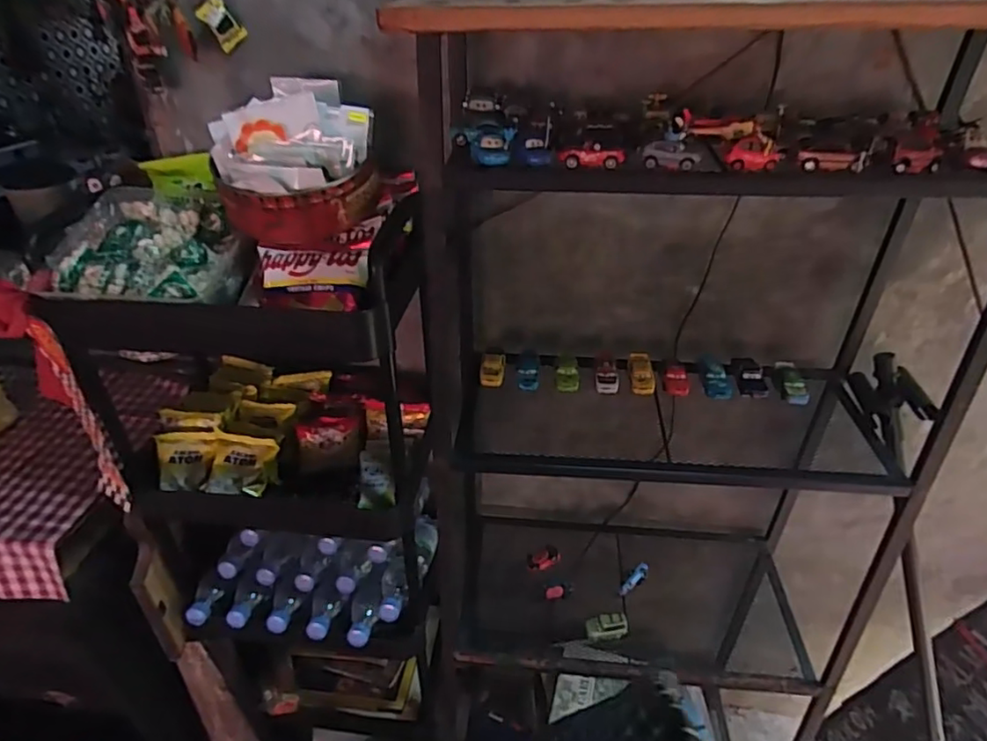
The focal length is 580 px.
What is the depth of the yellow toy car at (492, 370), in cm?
86.1
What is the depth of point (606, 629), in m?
0.915
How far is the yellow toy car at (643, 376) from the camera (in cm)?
85.1
